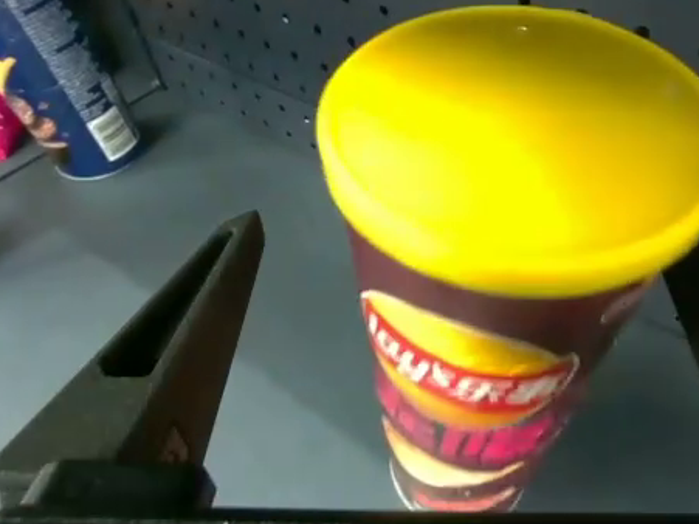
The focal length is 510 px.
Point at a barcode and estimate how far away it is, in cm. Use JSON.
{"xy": [113, 132], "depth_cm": 35.5}
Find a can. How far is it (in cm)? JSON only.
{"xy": [0, 5], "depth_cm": 27.3}
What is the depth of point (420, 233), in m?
0.061
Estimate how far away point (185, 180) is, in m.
0.377
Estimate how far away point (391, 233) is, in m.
0.063
